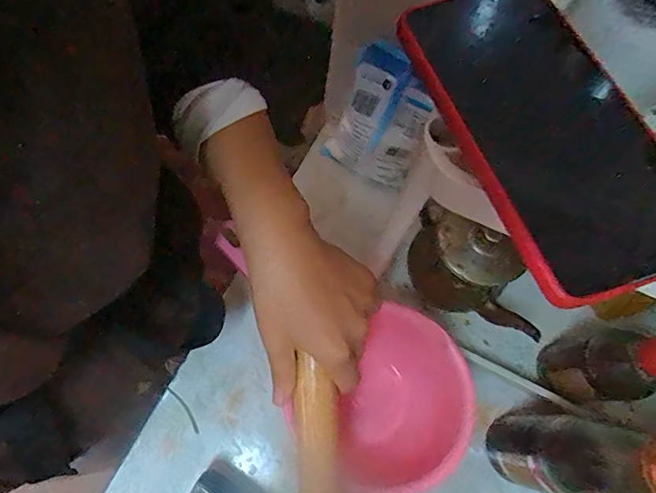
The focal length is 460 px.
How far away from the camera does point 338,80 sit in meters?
0.483

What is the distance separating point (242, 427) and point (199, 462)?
0.172 feet

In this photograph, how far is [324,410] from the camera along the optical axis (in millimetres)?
310

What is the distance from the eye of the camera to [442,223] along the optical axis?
16.43 inches

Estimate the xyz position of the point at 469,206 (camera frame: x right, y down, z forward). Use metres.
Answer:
(0.065, -0.019, 0.224)

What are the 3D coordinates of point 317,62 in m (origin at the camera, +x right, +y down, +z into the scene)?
(-0.013, -0.199, 0.499)

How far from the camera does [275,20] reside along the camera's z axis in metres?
0.498

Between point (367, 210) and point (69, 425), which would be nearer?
point (69, 425)

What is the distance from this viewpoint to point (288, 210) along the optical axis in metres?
0.282

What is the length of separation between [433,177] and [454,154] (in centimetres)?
1.7

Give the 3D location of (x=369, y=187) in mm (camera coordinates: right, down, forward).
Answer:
(47, -69, 549)

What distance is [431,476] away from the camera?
364mm

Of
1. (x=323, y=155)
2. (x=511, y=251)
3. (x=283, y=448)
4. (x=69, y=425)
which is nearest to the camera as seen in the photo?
(x=69, y=425)

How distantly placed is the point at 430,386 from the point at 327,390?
0.478 feet

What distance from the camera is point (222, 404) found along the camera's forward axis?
457mm

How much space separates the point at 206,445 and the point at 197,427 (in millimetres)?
20

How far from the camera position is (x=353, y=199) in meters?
0.567

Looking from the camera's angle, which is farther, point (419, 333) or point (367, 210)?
point (367, 210)

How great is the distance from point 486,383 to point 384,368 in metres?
0.132

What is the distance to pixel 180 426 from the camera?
442mm

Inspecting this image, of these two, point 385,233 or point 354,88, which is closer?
point 354,88

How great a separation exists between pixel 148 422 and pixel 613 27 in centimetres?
47.3

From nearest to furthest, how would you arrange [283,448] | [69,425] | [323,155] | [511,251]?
1. [69,425]
2. [511,251]
3. [283,448]
4. [323,155]
